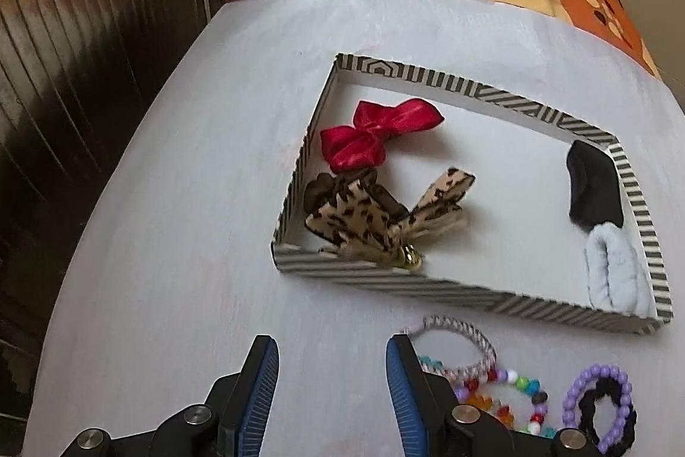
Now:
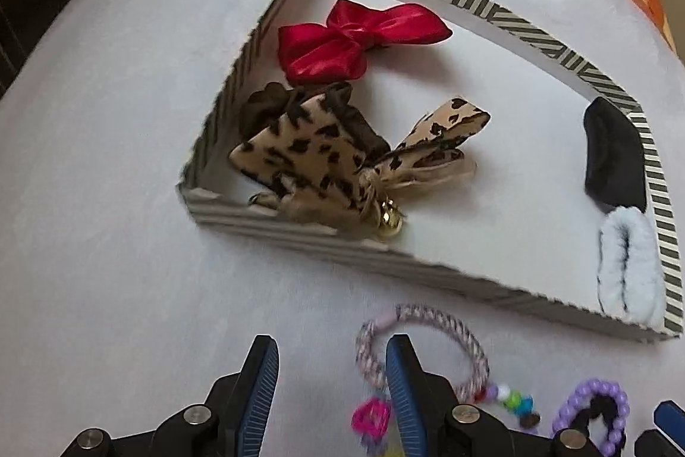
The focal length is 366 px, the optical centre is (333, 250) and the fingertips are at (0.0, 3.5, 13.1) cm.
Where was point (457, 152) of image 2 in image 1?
[456, 206]
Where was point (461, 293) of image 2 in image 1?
[469, 305]
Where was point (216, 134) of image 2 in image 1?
[290, 210]
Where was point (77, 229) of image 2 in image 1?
[190, 281]
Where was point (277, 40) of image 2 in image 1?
[321, 141]
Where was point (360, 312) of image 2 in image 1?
[397, 325]
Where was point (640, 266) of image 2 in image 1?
[618, 268]
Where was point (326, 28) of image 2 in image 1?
[354, 129]
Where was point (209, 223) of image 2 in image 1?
[290, 270]
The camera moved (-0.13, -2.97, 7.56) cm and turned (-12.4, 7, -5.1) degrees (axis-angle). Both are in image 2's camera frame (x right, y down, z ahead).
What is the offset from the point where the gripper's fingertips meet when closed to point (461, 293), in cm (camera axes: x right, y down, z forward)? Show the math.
In image 1: (469, 305)
Lens distortion: small
With the camera's turn undone = (469, 305) rotated by (12.4, -7, 5.1) degrees = (417, 234)
Disparity in y = 234 − 293 = -59 px
Pixels from centre = 234 − 250 = -16 px
Depth = (focal length × move down − pixels from centre × move ahead) ÷ disparity = (366 × (-2.97) − (-16) × 7.56) ÷ (-59) = (-1087.02 − (-120.96)) ÷ (-59) = -966.06 ÷ (-59) = 16.4 cm
Right of the camera ≈ 6.0 cm
Down from the camera ≈ 2.0 cm
From the fingertips = (right, down, depth) − fingertips = (6.0, 2.0, 16.4) − (0.0, 3.5, 13.1) = (6.0, -1.5, 3.3) cm
Would the fingertips close on that exact spot? no
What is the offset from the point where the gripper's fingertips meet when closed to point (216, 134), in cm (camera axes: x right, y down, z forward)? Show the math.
In image 1: (290, 210)
Lens distortion: too large to triangulate
Depth by eye ≈ 14.9 cm
Right of the camera ≈ -5.1 cm
Down from the camera ≈ -5.1 cm
From the fingertips = (right, down, depth) − fingertips = (-5.1, -5.1, 14.9) − (0.0, 3.5, 13.1) = (-5.1, -8.6, 1.8) cm
Would the fingertips close on that exact spot? no
